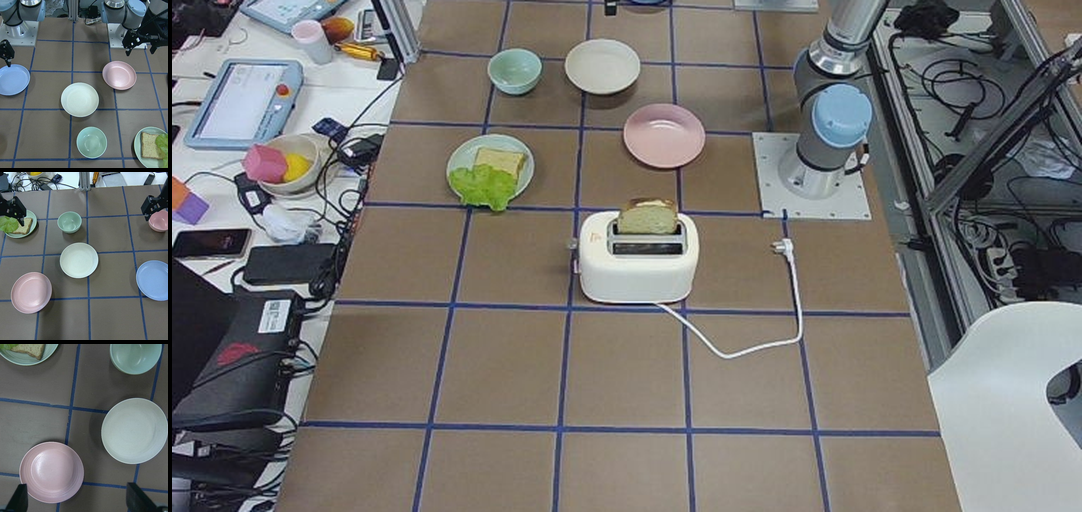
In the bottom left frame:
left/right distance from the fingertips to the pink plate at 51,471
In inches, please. 2.1 inches left to line up with the pink plate at 51,471.
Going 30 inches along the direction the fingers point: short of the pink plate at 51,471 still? No
